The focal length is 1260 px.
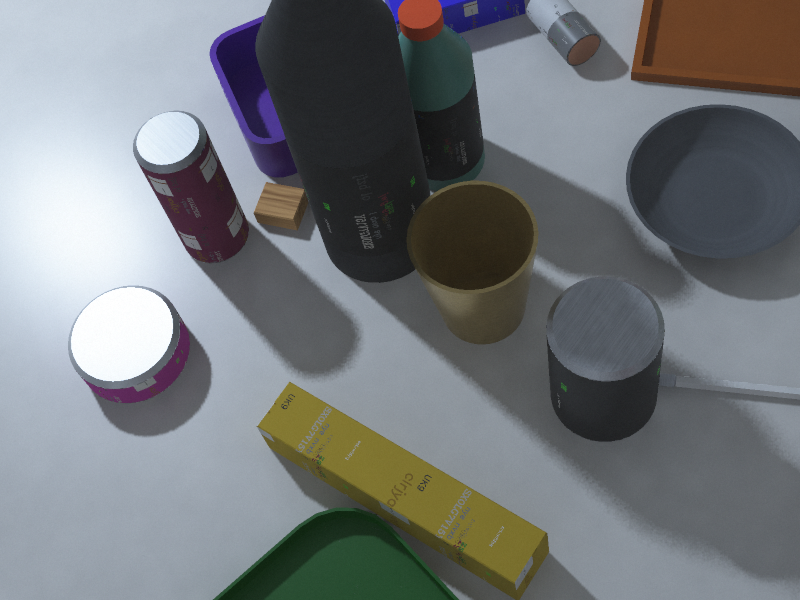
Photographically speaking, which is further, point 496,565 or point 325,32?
point 496,565

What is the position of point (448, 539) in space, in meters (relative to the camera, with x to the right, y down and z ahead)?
(0.031, 0.154, 0.811)

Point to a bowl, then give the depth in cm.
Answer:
(717, 181), 95.5 cm

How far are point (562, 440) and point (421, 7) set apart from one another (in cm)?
31.3

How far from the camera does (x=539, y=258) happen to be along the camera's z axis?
3.111 feet

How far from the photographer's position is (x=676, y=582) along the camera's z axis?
2.693 feet

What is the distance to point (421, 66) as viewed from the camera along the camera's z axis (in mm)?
870

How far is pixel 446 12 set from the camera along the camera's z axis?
103.3 centimetres

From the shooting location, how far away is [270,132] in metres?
1.034

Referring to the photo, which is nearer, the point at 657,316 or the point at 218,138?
the point at 657,316

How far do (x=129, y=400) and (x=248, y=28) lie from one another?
0.324m

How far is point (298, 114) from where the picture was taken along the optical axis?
779mm

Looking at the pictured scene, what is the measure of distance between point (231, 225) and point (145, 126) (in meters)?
0.107

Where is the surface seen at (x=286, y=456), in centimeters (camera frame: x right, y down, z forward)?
(-8.0, 11.1, 89.2)

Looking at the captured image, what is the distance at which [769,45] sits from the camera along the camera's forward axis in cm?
100.9

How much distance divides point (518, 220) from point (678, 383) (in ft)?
0.524

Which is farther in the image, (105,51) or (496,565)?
(105,51)

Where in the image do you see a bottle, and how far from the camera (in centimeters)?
[441,94], 88.2 centimeters

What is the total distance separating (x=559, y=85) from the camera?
102.1cm
